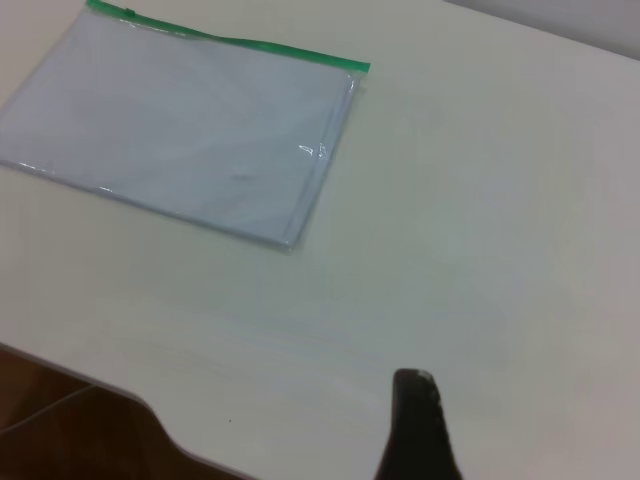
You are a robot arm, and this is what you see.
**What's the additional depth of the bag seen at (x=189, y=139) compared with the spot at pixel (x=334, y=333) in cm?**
By about 9.1 cm.

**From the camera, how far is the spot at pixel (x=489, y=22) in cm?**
Depth: 70.5 cm.

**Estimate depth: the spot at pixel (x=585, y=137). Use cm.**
The camera is 62.3 cm from the spot at pixel (x=585, y=137).

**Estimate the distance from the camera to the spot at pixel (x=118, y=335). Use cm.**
The camera is 47.9 cm from the spot at pixel (x=118, y=335).

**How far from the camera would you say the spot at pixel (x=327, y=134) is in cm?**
The depth is 60.1 cm.

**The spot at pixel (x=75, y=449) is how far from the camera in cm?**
It's roughly 121.5 cm from the lens.

